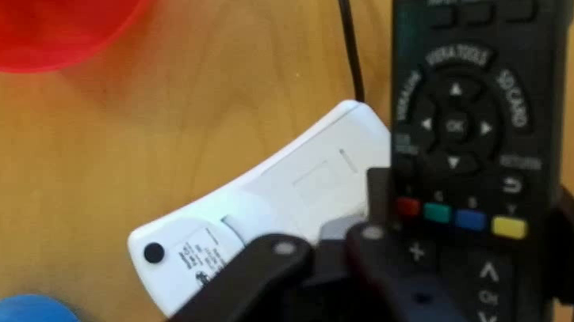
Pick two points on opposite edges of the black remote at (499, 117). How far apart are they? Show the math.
Physical size ≈ 4.3 cm
Opposite edges: (391, 116), (561, 118)
Size in the image = sqrt((561 - 391)^2 + (118 - 116)^2) = 170 px
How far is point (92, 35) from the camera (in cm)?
27.5
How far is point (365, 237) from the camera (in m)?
0.12
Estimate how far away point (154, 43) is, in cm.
28.4
